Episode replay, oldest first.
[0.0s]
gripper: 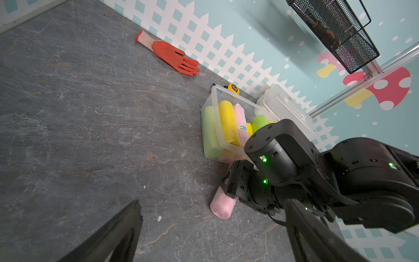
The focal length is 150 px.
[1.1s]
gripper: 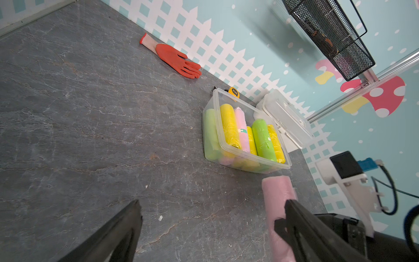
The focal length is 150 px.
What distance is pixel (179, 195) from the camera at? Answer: 12.0 in
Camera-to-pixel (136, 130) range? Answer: 12.7 in
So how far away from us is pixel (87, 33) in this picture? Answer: 14.8 in
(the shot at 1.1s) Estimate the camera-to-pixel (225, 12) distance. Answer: 21.2 in
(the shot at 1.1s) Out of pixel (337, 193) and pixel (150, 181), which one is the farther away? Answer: Pixel (337, 193)
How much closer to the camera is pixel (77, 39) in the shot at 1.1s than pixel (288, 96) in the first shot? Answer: 12.7 in
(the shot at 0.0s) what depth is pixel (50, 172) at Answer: 8.4 in
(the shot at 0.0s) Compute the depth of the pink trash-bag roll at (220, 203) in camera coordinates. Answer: 11.8 in
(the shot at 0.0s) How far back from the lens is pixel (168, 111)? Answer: 15.6 in
